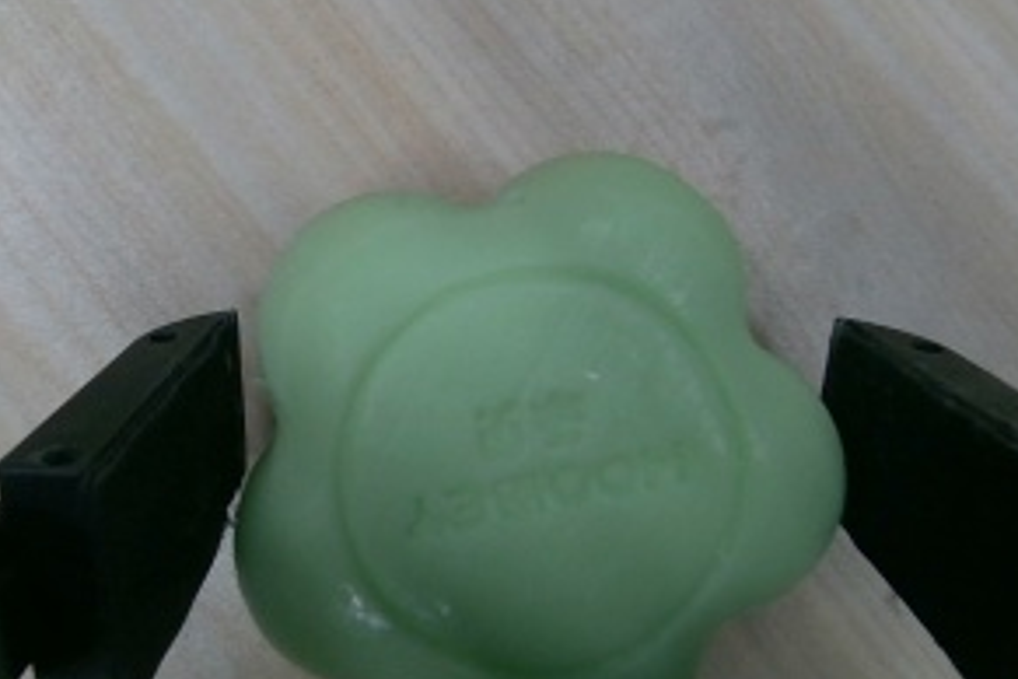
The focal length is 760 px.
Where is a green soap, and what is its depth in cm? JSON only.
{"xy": [543, 484], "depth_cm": 7.2}
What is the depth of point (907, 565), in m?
0.078
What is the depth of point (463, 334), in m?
0.072
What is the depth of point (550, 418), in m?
0.072
